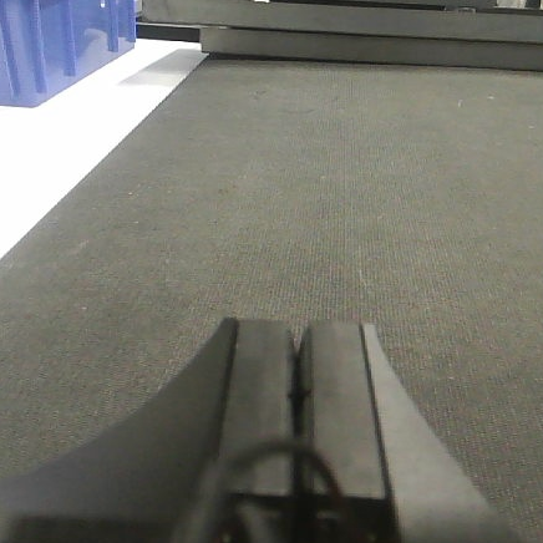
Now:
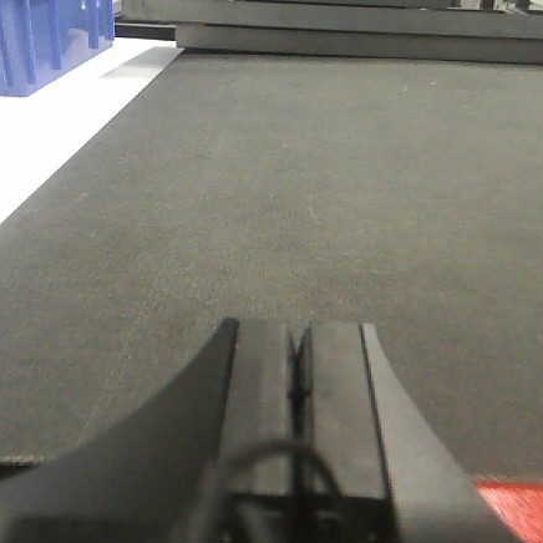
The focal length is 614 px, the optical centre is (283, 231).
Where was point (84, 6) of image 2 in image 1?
[103, 4]
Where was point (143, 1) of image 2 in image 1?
[165, 1]
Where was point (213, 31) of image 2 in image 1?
[242, 35]
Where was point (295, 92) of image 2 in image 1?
[334, 107]
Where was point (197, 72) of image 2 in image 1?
[223, 81]
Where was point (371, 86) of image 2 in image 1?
[419, 100]
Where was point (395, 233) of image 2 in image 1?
[472, 309]
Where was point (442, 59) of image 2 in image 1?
[496, 67]
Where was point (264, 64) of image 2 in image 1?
[298, 71]
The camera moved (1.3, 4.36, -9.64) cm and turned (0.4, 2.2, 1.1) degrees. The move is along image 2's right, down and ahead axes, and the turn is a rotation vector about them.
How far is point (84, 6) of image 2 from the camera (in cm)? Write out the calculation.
In image 1: (103, 4)
Lens distortion: small
With the camera's turn undone = (103, 4) rotated by (-0.4, -2.2, -1.1) degrees = (73, 10)
Parallax in x = 73 - 84 = -11 px
Pixels from centre = 73 - 283 = -210 px
Depth = (focal length · move right - pixels from centre · move ahead) / parallax = (614 · 1.3 - (-210) · (-9.64)) / (-11) = (798.2 - 2024.4) / (-11) = -1226.2 / (-11) = 111.5 cm
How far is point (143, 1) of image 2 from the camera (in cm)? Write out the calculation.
In image 1: (165, 1)
Lens distortion: small
With the camera's turn undone = (165, 1) rotated by (-0.4, -2.2, -1.1) degrees = (136, 7)
Parallax in x = 136 - 143 = -7 px, too small to triangulate
Depth by eye ≈ 103.4 cm
